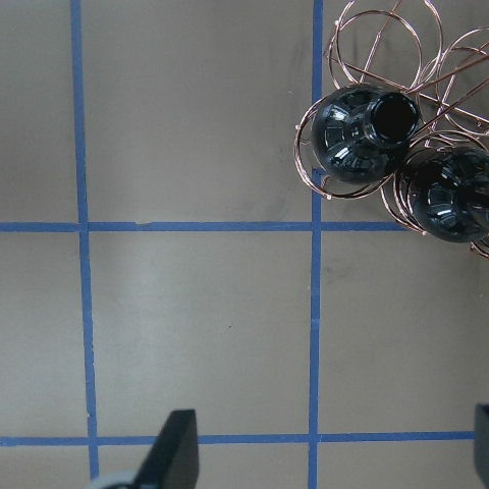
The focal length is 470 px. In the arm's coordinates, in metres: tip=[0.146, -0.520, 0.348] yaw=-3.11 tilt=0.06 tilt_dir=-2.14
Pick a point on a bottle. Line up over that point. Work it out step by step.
Bottle: at (364, 124)
Where the gripper would land: (298, 279)
Error right in the picture ≈ 0.029 m
Error up in the picture ≈ 0.115 m
Picture right, in the arm's axes = (cos(yaw), sin(yaw)) = (cos(-3.11), sin(-3.11)) = (-1.000, -0.032)
Picture up, in the arm's axes = (-sin(yaw), cos(yaw)) = (0.032, -1.000)
Move = error right × picture right + error up × picture up = 0.029 × (-1.000, -0.032) + 0.115 × (0.032, -1.000) = (-0.025, -0.116) m
New position = tip + move = (0.146, -0.520) + (-0.025, -0.116) = (0.121, -0.636) m
Length of the move = √((-0.025)² + (-0.116)²) = 0.119 m
Lined up to begin with (within 0.02 m)? 0.119 ≥ 0.02, so no
